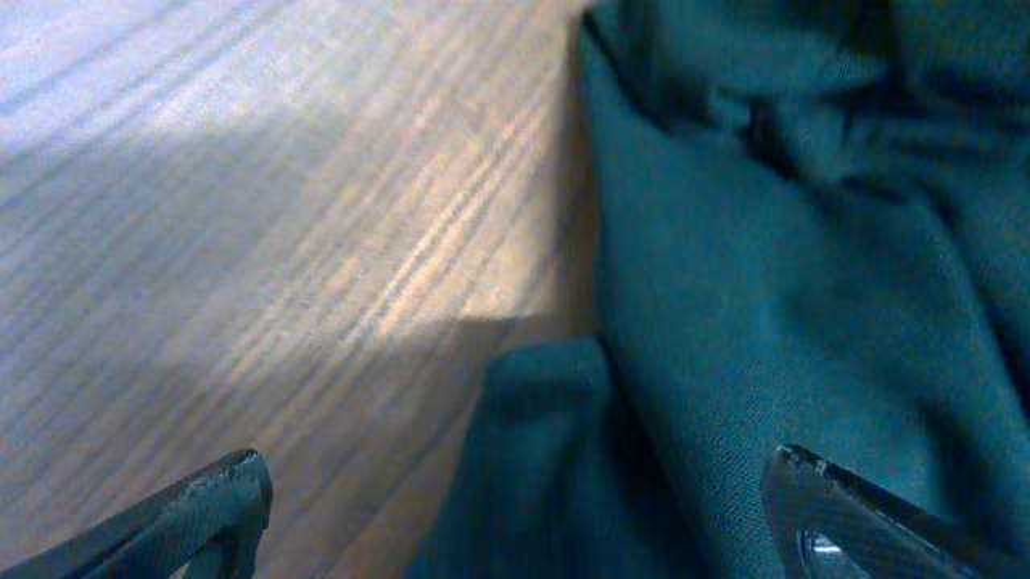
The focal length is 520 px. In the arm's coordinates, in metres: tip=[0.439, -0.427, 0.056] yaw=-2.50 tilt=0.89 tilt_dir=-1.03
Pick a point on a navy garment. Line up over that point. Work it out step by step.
Navy garment: pixel (810, 135)
Spot straight below the gripper: (493, 488)
Offset right in the picture ≈ 0.094 m
Offset up in the picture ≈ 0.104 m
Picture right, in the arm's axes = (cos(yaw), sin(yaw)) = (cos(-2.50), sin(-2.50)) = (-0.801, -0.598)
Picture up, in the arm's axes = (-sin(yaw), cos(yaw)) = (0.598, -0.801)
Move = offset right × picture right + offset up × picture up = 0.094 × (-0.801, -0.598) + 0.104 × (0.598, -0.801) = (-0.013, -0.140) m
New position = tip + move = (0.439, -0.427) + (-0.013, -0.140) = (0.426, -0.567) m
Length of the move = √((-0.013)² + (-0.140)²) = 0.141 m
Lined up already (within 0.02 m)? 0.141 ≥ 0.02, so no
